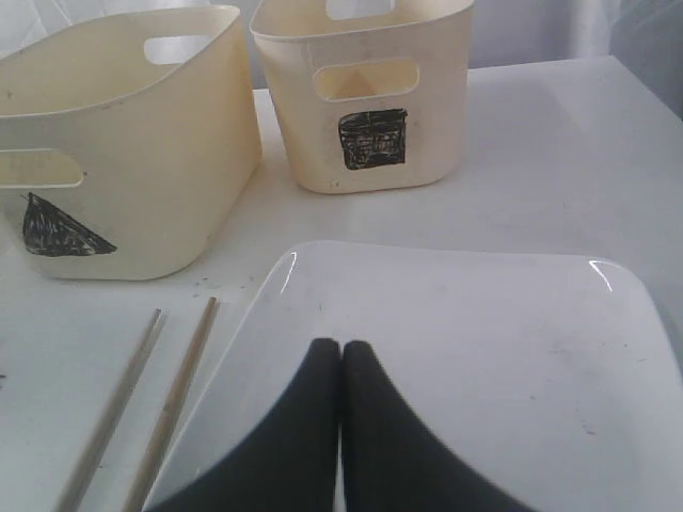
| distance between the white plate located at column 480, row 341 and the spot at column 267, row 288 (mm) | 146 |
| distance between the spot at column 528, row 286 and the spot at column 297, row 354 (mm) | 157 |
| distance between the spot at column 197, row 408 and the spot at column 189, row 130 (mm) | 198 |
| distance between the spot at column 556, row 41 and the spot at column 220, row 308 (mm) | 571 |
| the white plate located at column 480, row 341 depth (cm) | 31.6 |
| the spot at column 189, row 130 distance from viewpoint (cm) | 38.7 |
